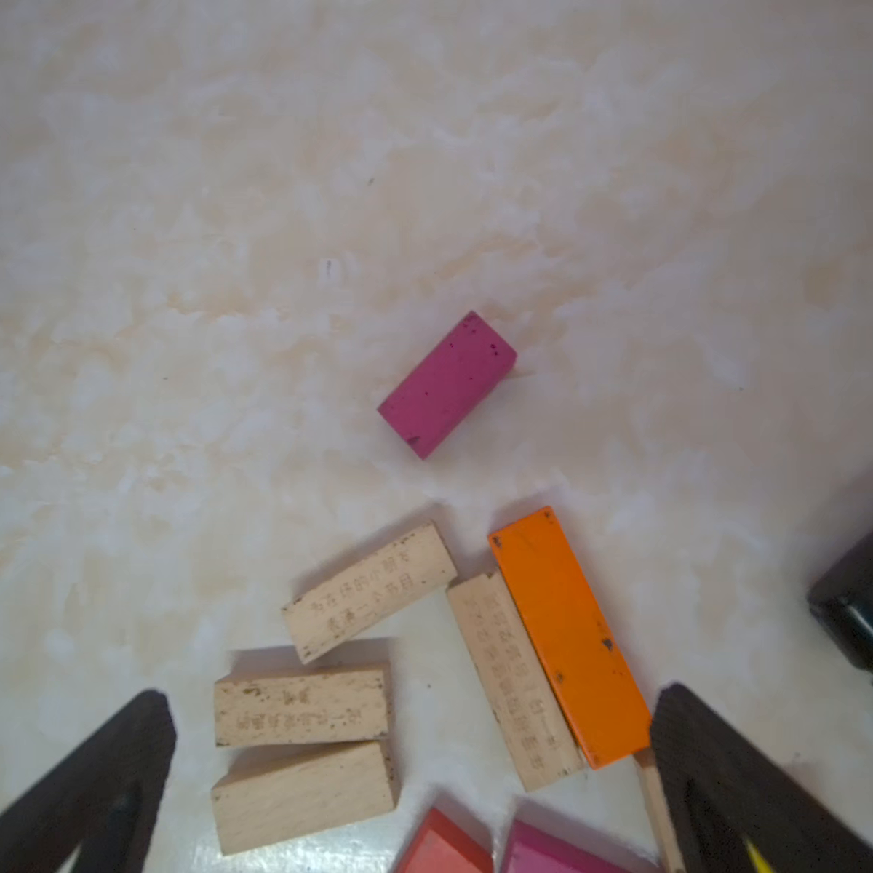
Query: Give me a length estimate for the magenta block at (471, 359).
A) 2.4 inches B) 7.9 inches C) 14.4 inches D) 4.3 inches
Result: A
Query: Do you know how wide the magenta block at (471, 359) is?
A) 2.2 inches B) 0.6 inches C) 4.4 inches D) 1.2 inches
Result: D
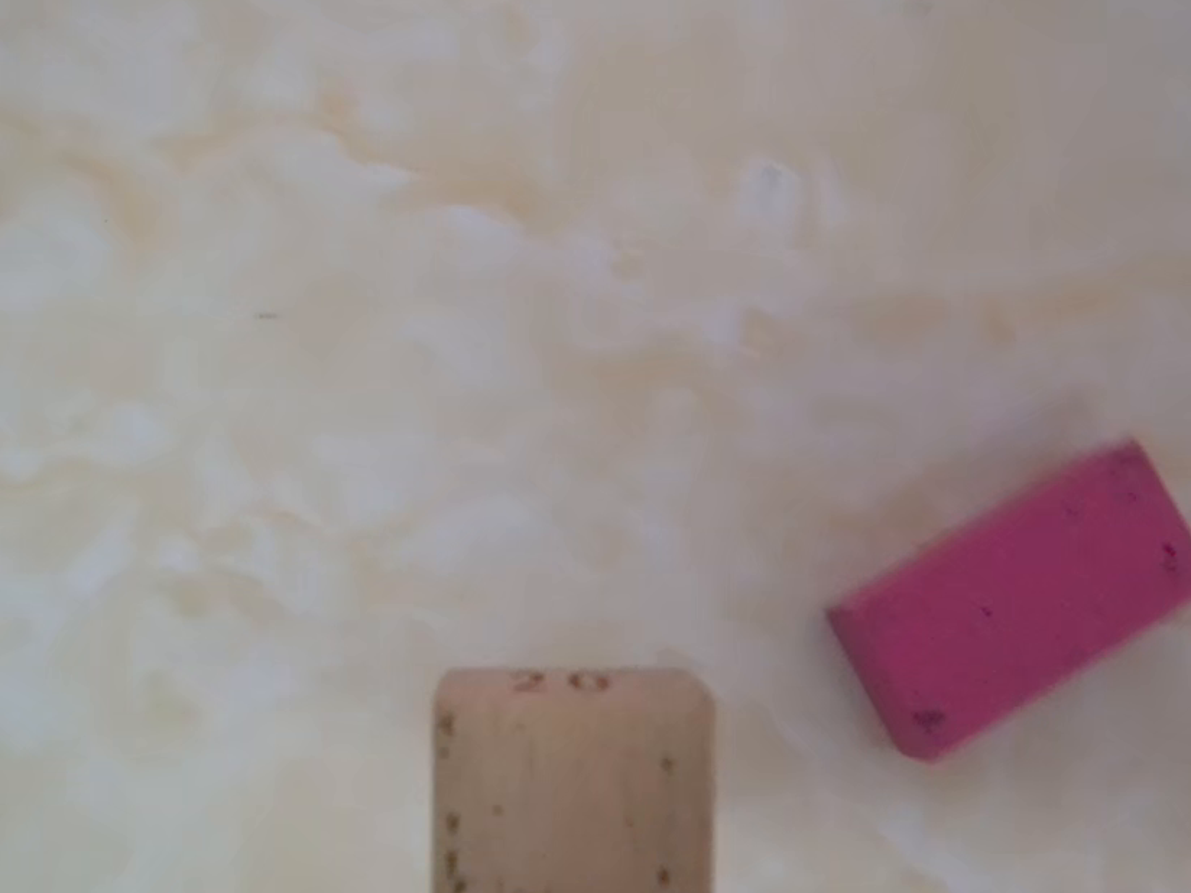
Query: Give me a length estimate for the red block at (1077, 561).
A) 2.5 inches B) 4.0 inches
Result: A
